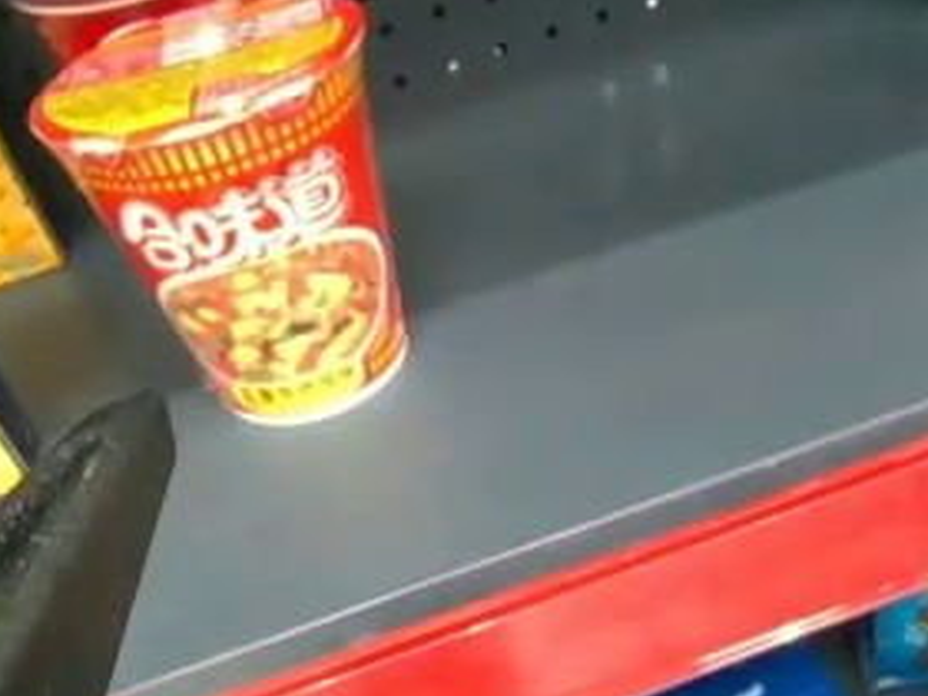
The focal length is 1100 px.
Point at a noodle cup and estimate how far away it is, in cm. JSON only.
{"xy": [227, 197], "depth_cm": 28.0}
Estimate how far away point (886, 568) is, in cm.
29.9
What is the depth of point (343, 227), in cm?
30.6
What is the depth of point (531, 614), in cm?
27.9
